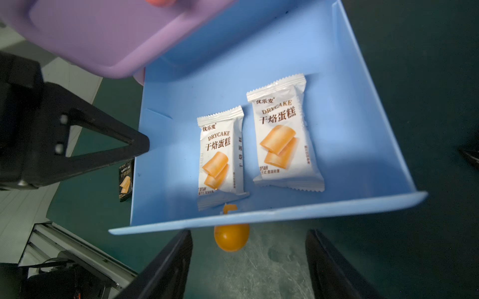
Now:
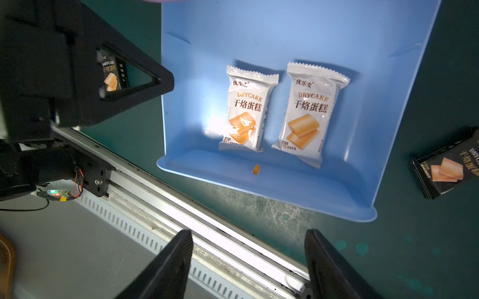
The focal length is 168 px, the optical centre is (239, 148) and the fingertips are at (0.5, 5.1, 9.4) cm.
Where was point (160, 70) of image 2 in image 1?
[134, 134]
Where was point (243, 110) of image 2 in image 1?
[215, 151]
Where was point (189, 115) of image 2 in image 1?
[167, 179]
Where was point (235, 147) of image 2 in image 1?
[215, 200]
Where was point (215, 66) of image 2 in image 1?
[191, 128]
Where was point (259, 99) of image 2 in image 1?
[227, 133]
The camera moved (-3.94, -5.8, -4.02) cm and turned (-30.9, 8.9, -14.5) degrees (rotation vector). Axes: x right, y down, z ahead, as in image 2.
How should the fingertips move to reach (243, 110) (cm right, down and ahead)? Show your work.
Same point in image 1: (215, 151)
Lens distortion: small
Without the rotation = (215, 151) rotated by (30.9, -8.9, 14.5) degrees = (194, 39)
Parallax in y = 39 - 110 = -71 px
Pixels from centre = 39 - 148 = -109 px
Depth = (focal length · move down - pixels from centre · move ahead) / parallax = (168 · (-5.8) - (-109) · (-4.02)) / (-71) = (-974.4 - 438.18) / (-71) = -1412.58 / (-71) = 19.9 cm
Right of the camera ≈ 0.4 cm
Down from the camera ≈ -4.2 cm
From the fingertips = (right, down, depth) - fingertips = (0.4, -4.2, 19.9) - (0.5, 5.1, 9.4) = (-0.1, -9.3, 10.5) cm
Between the fingers? no
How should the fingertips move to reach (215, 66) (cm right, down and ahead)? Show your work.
Same point in image 1: (191, 128)
Lens distortion: small
Without the rotation = (191, 128) rotated by (30.9, -8.9, 14.5) degrees = (165, -9)
Parallax in y = -9 - 66 = -75 px
Pixels from centre = -9 - 148 = -157 px
Depth = (focal length · move down - pixels from centre · move ahead) / parallax = (168 · (-5.8) - (-157) · (-4.02)) / (-75) = (-974.4 - 631.14) / (-75) = -1605.54 / (-75) = 21.4 cm
Right of the camera ≈ -3.0 cm
Down from the camera ≈ -9.7 cm
From the fingertips = (right, down, depth) - fingertips = (-3.0, -9.7, 21.4) - (0.5, 5.1, 9.4) = (-3.5, -14.8, 12.0) cm
Between the fingers? no
